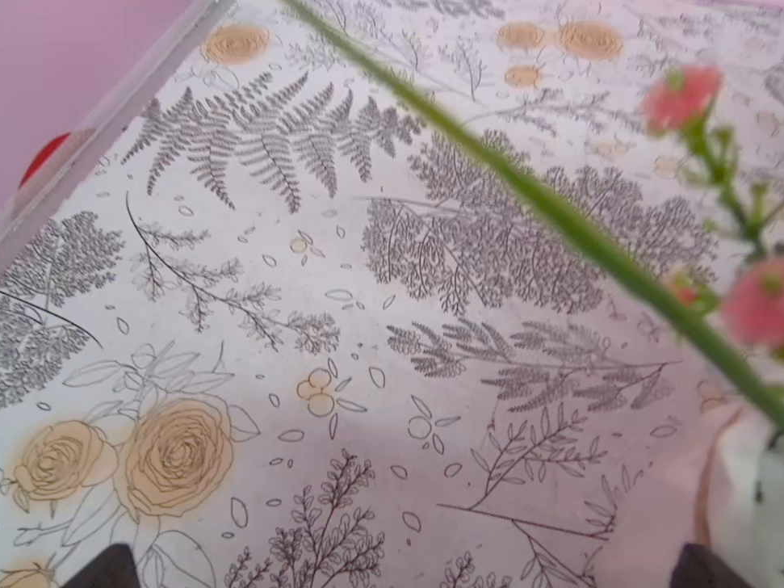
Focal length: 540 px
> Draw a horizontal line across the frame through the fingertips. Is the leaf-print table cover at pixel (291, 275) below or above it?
In the frame, the leaf-print table cover at pixel (291, 275) is above the fingertips.
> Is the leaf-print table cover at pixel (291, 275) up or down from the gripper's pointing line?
In the end effector's frame, pointing straight at the leaf-print table cover at pixel (291, 275) requires the gripper to move down.
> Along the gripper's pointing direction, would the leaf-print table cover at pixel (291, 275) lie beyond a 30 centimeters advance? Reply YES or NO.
NO.
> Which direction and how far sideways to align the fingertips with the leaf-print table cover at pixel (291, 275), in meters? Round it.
0.05 meters left to line up with the leaf-print table cover at pixel (291, 275).
